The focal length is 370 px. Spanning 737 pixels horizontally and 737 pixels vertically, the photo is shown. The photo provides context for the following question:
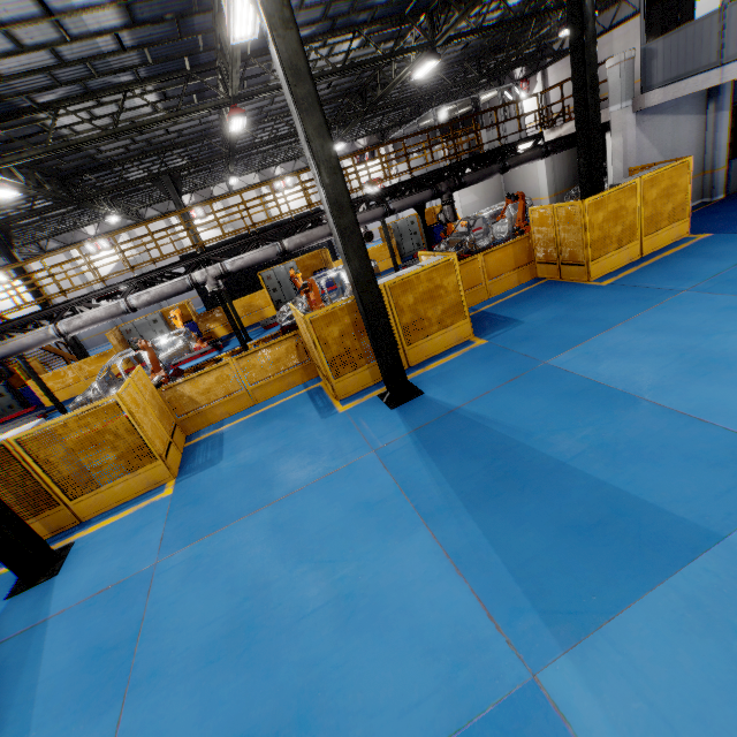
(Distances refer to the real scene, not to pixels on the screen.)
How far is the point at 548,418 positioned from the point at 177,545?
656 centimetres

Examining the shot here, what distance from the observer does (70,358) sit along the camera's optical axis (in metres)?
22.1

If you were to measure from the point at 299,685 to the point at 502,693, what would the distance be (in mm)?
1986

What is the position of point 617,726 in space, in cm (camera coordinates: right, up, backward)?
(191, -274, -282)

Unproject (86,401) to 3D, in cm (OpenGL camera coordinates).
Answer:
(-1026, -120, -1342)

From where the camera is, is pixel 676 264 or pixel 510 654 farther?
pixel 676 264

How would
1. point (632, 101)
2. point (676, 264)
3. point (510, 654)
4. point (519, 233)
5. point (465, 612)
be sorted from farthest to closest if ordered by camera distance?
point (519, 233) > point (632, 101) > point (676, 264) > point (465, 612) > point (510, 654)

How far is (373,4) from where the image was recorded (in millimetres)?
11430

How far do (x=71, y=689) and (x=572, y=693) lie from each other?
5656 millimetres

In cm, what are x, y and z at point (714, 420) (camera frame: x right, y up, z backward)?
(471, -71, -501)

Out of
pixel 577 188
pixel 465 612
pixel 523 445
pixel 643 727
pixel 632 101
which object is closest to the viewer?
pixel 643 727

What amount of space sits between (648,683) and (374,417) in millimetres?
5504

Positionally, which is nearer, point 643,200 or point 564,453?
point 564,453

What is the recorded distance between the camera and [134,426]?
834cm

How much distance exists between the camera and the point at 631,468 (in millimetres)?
4770

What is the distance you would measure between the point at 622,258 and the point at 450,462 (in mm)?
9156

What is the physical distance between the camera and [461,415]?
6934mm

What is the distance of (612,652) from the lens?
3213 millimetres

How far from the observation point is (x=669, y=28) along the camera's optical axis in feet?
62.5

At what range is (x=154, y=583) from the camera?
18.5 ft

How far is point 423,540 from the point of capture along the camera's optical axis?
4.80m

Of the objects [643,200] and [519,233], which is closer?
[643,200]

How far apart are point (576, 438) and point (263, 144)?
20311mm
